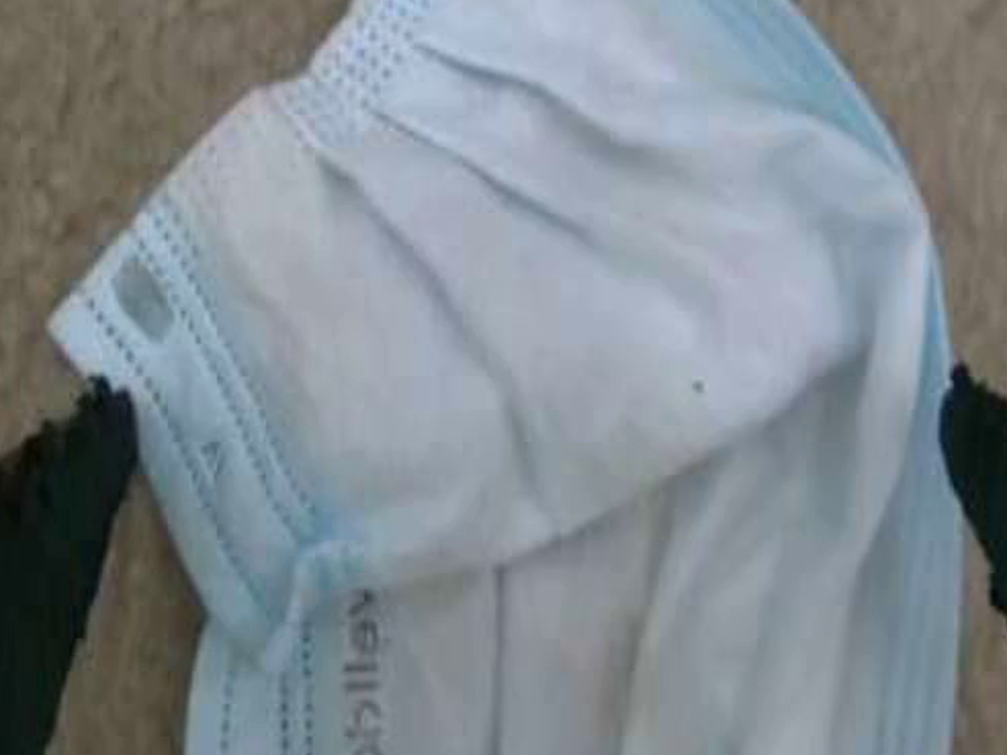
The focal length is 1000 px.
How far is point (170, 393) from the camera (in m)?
0.120
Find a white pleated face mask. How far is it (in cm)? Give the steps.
Location: (527, 336)
Edges: (142, 418), (946, 365)
Span in pixels = sqrt((946 - 142)**2 + (418 - 365)**2) = 806 px
Actual span ~ 10.6 cm
Depth = focal length * actual span / span in pixels = 1000 * 10.6 / 806 = 13.2 cm
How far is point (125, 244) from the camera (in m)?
0.120
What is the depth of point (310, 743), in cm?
12.2
